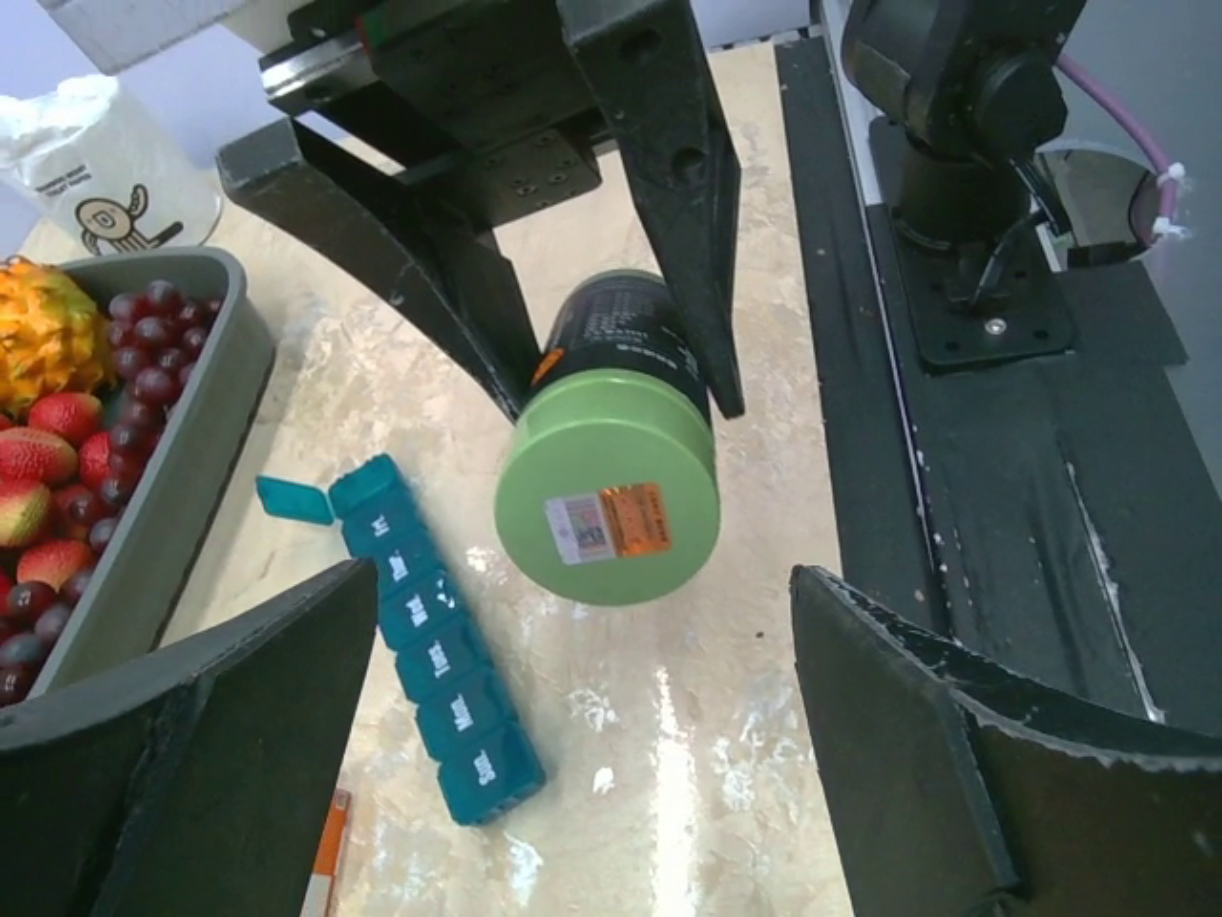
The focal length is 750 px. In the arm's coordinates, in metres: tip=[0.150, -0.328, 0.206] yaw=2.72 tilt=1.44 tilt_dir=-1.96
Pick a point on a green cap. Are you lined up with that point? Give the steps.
Green cap: at (608, 507)
Going straight down, the gripper lands at: (740, 779)
Gap right in the picture ~ 0.004 m
Gap up in the picture ~ 0.020 m
Picture right, in the arm's axes = (cos(yaw), sin(yaw)) = (cos(2.72), sin(2.72)) = (-0.912, 0.409)
Picture up, in the arm's axes = (-sin(yaw), cos(yaw)) = (-0.409, -0.912)
Move = gap right * picture right + gap up * picture up = 0.004 * (-0.912, 0.409) + 0.020 * (-0.409, -0.912) = (-0.012, -0.017) m
New position = tip + move = (0.150, -0.328) + (-0.012, -0.017) = (0.138, -0.345) m
Length of the move = sqrt((-0.012)**2 + (-0.017)**2) = 0.021 m
Lined up (within 0.02 m)? 0.021 >= 0.02, so no
